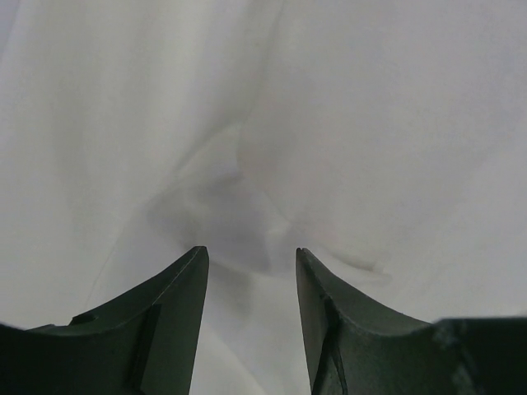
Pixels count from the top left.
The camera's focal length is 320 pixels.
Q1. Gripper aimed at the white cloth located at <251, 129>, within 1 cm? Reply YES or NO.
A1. NO

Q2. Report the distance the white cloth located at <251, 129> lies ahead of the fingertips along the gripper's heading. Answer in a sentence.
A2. Projected onto the approach axis, the distance from the fingertips to the white cloth located at <251, 129> comes to 6.5 cm.

